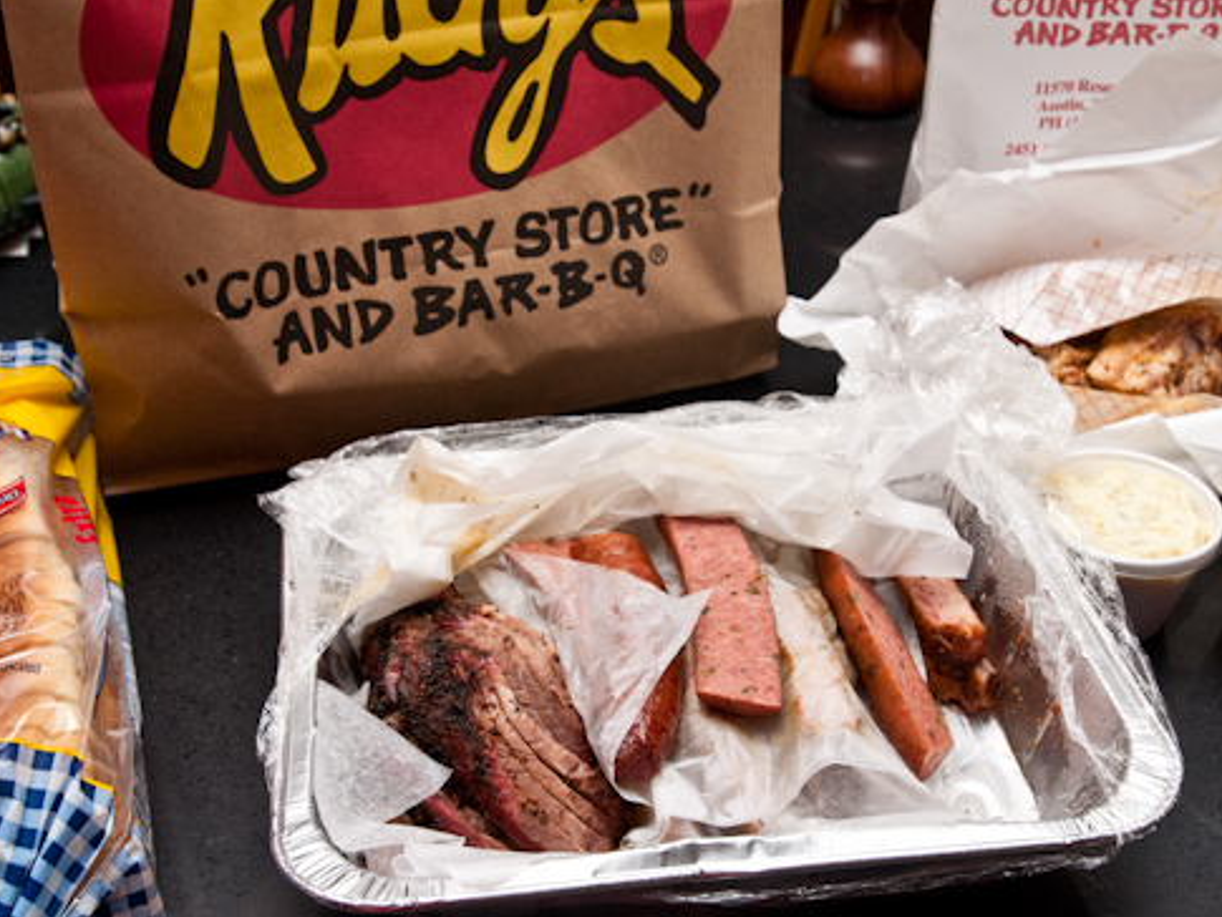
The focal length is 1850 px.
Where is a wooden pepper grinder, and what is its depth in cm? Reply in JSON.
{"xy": [870, 18], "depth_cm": 105.4}
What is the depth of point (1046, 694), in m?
0.683
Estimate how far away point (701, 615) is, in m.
0.694
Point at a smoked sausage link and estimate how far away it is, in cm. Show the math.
Location: (885, 666)
Edges: (827, 552), (936, 769)
Apparent span = √((936 − 827)² + (769 − 552)²) = 243 px
Actual span ≈ 9.0 cm
Distance from the camera = focal length × actual span ÷ apparent span = 1850 × 9.0 ÷ 243 = 68.5 cm
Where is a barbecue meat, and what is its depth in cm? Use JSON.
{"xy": [1172, 356], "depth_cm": 82.4}
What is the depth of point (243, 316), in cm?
77.3
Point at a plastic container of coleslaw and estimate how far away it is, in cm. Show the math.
Location: (1137, 525)
Edges: (1067, 454), (1193, 578)
Apparent span = √((1193 − 1067)² + (578 − 454)²) = 177 px
Actual span ≈ 7.0 cm
Distance from the camera = focal length × actual span ÷ apparent span = 1850 × 7.0 ÷ 177 = 73.2 cm
